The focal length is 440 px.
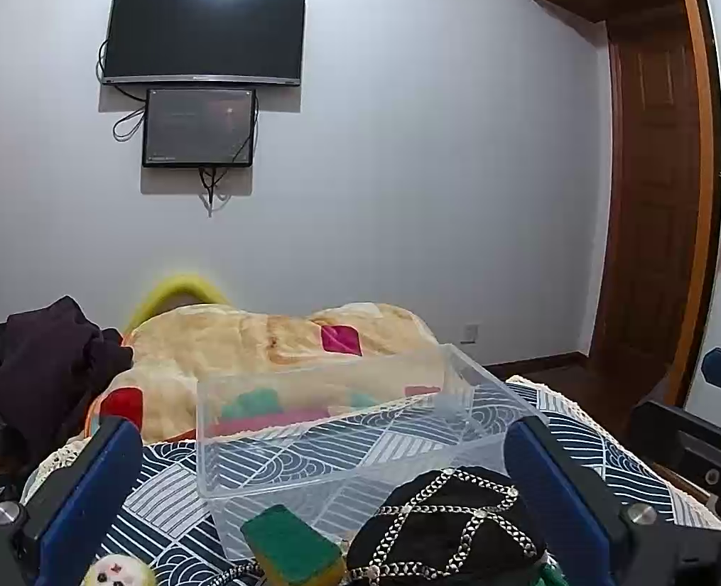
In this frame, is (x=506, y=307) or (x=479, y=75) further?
(x=506, y=307)

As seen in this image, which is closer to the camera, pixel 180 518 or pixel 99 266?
pixel 180 518

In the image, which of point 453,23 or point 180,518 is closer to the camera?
point 180,518

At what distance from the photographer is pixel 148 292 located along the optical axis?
1510mm

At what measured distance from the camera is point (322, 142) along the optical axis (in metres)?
1.62

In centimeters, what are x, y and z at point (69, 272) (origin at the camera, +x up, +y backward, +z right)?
(8.1, -137.4, -108.6)

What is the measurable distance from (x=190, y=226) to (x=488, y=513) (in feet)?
4.99

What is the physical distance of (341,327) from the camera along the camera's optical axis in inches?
37.00

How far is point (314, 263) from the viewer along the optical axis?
1.72 m

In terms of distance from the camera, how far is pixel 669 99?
165.7 cm

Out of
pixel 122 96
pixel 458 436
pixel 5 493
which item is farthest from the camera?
pixel 122 96

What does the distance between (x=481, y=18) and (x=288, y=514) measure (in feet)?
7.10

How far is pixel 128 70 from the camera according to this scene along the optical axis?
1235mm

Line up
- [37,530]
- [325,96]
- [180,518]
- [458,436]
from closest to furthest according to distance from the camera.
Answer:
[37,530] < [180,518] < [458,436] < [325,96]

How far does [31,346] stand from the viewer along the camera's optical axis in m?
0.61

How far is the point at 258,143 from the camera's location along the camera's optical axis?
153.3cm

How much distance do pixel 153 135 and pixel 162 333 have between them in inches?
33.69

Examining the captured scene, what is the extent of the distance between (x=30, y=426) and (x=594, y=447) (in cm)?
78.4

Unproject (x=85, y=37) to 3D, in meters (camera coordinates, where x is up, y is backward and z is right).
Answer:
(0.971, -1.185, -1.004)

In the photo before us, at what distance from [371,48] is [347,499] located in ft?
5.73

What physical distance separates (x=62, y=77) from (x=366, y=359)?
159.6 cm

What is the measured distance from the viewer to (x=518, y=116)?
1.91 meters

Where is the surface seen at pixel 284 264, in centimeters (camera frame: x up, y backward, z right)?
(11.1, -167.8, -29.4)
